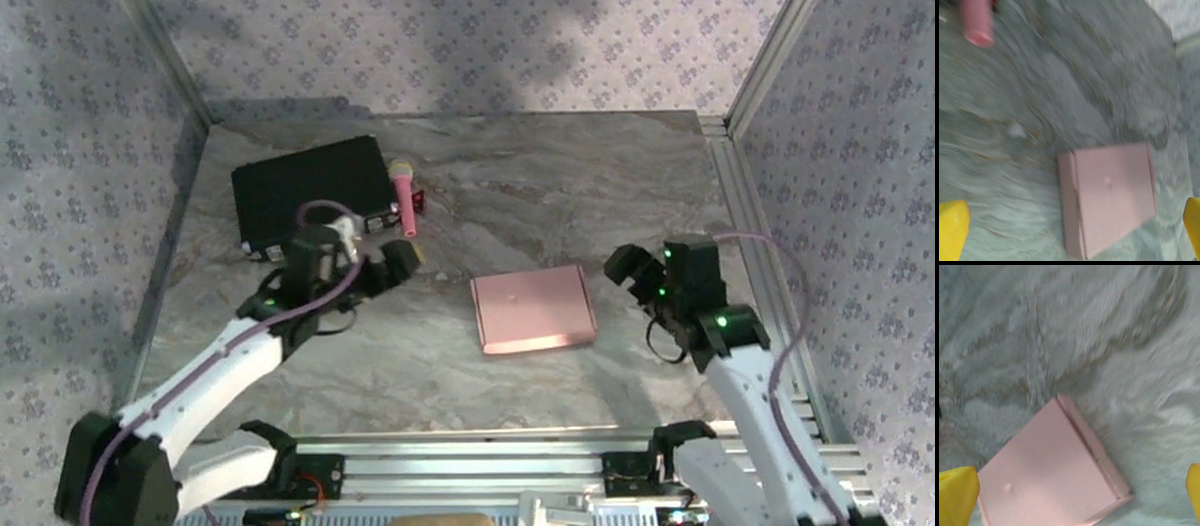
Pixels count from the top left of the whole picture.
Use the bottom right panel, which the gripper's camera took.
* **sideways and up-down TCP shift to the paper box at (1053, 477) (mm):** 33 to the left, 118 down
* **TCP advance needed to reach the paper box at (1053, 477) (mm):** 113
